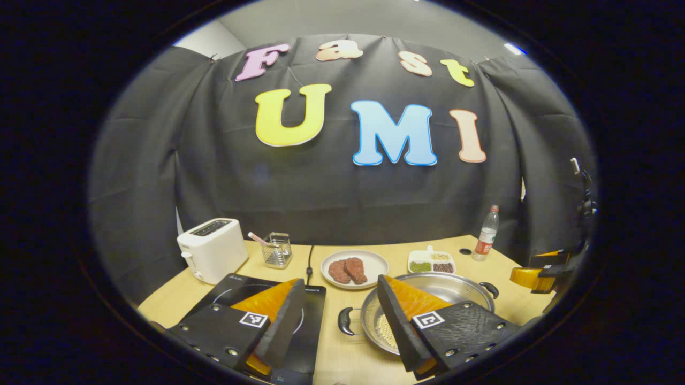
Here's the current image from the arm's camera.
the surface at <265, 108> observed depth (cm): 62.0
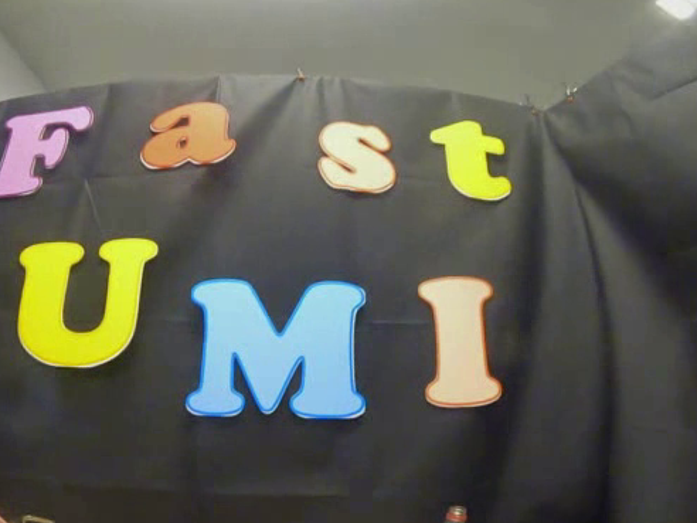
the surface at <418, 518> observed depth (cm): 79.6
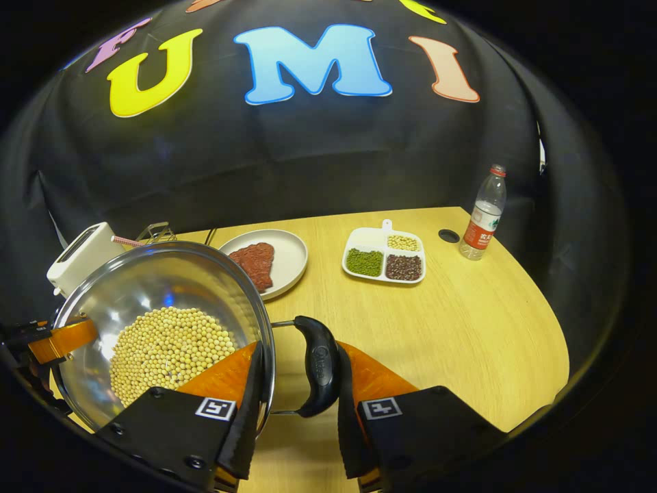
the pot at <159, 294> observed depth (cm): 19.7
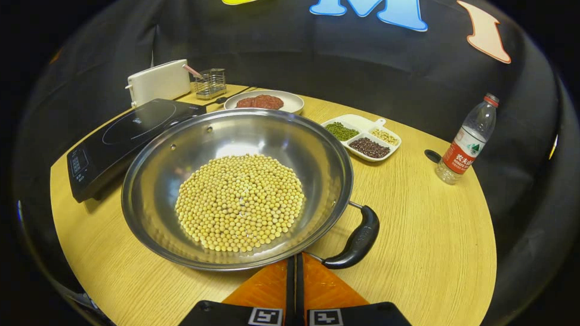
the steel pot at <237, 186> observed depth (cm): 24.3
